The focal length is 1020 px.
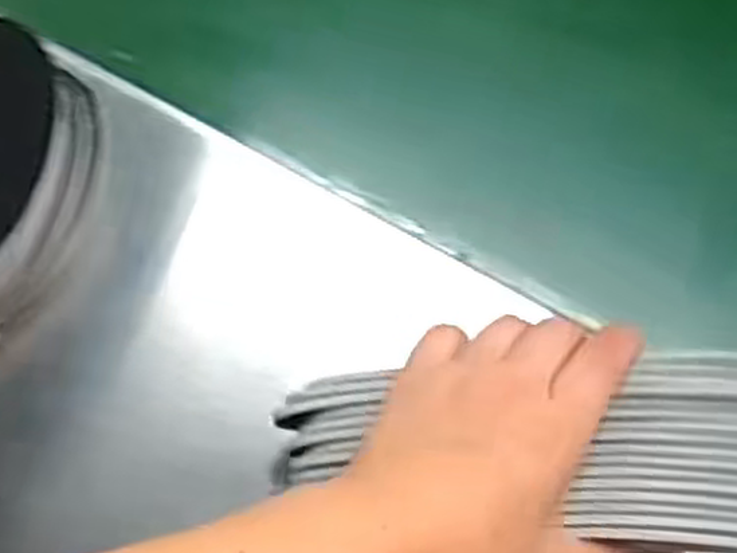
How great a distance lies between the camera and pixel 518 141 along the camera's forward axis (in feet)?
1.85

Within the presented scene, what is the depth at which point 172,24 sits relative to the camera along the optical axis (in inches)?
22.27

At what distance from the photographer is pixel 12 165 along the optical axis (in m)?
0.42

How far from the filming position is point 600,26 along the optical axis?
545 mm

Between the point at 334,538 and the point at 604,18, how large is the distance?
348mm

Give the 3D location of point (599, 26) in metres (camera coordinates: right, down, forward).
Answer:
(0.122, -0.129, 0.545)

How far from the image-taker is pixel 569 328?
0.36m

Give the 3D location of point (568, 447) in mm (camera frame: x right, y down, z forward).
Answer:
(67, 57, 332)

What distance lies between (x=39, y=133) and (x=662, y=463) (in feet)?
0.89

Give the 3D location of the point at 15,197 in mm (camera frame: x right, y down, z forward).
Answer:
(-135, -28, 421)

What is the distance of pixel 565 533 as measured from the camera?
34.1 centimetres

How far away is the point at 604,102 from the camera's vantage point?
546mm

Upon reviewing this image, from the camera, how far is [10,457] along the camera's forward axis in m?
0.53

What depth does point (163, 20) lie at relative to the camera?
56.4cm
